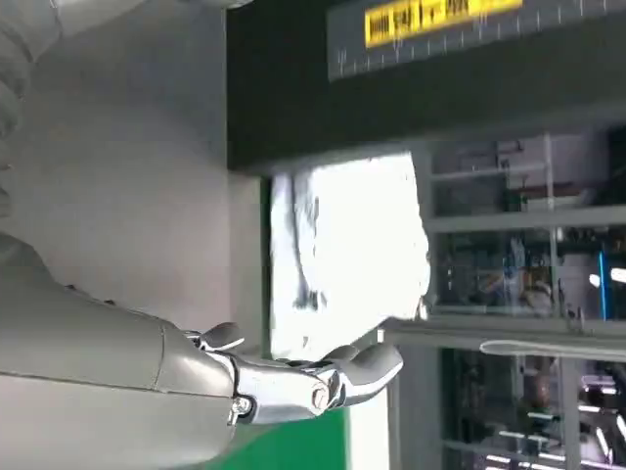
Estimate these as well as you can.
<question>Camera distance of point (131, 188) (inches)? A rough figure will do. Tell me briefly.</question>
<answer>I'd estimate 10 inches.</answer>
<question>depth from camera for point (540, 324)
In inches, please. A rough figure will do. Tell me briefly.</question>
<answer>Roughly 80 inches from the viewpoint.</answer>
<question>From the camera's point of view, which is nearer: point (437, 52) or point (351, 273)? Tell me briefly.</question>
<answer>Closer: point (437, 52)</answer>
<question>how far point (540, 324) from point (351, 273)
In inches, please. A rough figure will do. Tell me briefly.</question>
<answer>Straight line: 76 inches.</answer>
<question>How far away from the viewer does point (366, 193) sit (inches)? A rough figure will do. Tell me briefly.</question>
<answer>Maybe 18 inches.</answer>
